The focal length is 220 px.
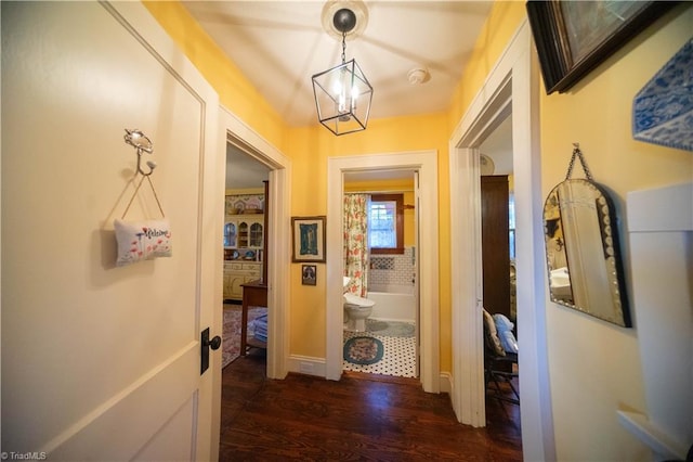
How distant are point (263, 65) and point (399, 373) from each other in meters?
2.64

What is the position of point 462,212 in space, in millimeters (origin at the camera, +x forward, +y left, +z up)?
(1528, -817, 133)

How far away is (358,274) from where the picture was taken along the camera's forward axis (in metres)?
3.72

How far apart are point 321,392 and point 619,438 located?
69.5 inches

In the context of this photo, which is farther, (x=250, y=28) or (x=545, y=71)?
(x=250, y=28)

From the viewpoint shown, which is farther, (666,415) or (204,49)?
(204,49)

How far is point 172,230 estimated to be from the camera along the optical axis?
746 millimetres

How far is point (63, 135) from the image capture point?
0.47 meters

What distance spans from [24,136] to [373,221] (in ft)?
12.6

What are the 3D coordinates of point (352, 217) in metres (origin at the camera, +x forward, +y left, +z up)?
(3.87, -0.11, 0.24)

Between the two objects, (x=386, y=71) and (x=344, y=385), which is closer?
(x=386, y=71)

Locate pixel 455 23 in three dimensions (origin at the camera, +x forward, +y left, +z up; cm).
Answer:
(104, -52, 99)

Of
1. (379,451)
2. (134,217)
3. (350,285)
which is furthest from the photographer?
(350,285)

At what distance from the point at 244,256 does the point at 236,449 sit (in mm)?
3531

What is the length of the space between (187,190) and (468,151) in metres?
1.68

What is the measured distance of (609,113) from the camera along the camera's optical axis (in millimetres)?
504

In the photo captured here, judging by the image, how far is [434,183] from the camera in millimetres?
1790

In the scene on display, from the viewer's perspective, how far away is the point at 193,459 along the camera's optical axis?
2.72 feet

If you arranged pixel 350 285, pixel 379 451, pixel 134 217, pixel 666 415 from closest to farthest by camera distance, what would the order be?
pixel 666 415, pixel 134 217, pixel 379 451, pixel 350 285

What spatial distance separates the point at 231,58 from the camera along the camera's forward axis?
1.26m

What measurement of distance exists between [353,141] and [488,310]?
1968mm

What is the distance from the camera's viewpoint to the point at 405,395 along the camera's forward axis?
5.74 ft

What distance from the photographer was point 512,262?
8.04 ft
